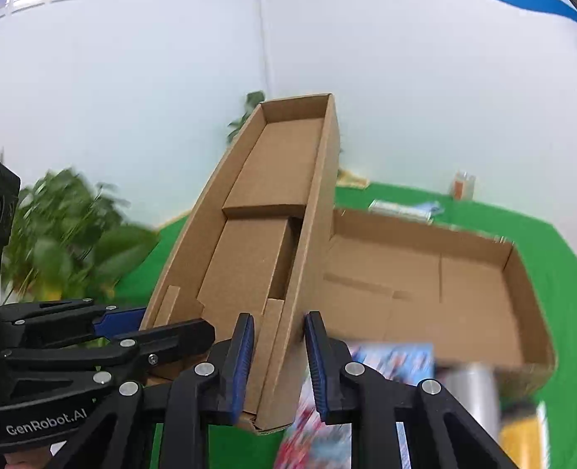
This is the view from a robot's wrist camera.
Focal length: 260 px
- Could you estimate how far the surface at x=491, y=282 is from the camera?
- 40.7 centimeters
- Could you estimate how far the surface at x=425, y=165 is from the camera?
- 99.9 centimeters
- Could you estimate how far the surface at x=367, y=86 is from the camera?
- 98.5 centimeters
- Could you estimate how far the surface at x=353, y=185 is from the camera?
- 113.0 centimeters
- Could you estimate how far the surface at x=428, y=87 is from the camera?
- 84.9 centimeters
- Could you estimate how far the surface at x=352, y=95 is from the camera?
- 103.7 centimeters
